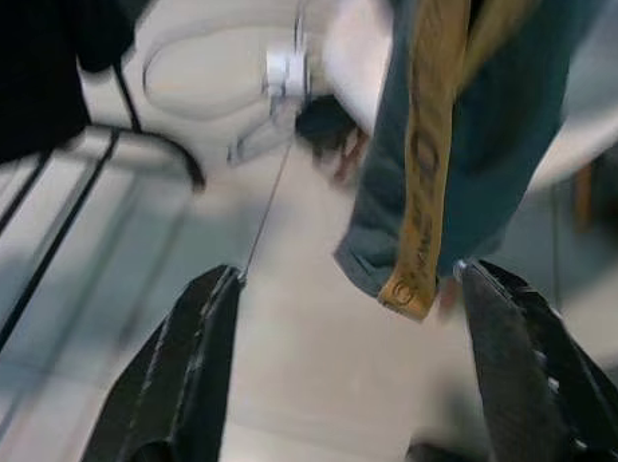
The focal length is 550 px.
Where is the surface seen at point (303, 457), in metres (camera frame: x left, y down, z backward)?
(0.008, 0.331, -0.813)

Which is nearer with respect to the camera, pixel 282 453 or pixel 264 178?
pixel 282 453

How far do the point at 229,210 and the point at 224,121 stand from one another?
231 mm

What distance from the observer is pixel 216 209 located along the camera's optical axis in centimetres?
101.6

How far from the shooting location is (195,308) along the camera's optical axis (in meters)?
0.090

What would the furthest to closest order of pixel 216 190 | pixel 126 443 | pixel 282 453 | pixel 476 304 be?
pixel 216 190 → pixel 282 453 → pixel 476 304 → pixel 126 443

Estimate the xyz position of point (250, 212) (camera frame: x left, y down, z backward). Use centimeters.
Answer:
(10.8, -3.5, -101.5)

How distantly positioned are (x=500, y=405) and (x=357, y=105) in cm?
73.6

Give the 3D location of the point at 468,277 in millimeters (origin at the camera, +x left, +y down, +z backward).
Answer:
(-31, 9, -107)

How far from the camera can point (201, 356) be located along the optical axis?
0.080 m

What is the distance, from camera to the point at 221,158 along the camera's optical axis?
108.3 cm

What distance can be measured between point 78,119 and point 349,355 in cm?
53.2

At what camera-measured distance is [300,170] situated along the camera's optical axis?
42.21 inches

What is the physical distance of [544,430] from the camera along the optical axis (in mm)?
74

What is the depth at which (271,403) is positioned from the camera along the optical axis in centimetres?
85.2

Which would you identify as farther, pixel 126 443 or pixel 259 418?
pixel 259 418

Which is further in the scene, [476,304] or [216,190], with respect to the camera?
[216,190]

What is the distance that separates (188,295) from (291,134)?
3.425 ft

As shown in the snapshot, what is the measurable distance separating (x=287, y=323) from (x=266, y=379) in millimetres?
98

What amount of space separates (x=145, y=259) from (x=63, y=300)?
0.480 feet

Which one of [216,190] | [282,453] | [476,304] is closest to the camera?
[476,304]

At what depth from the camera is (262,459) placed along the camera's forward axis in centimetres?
81.3

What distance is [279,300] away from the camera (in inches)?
36.78
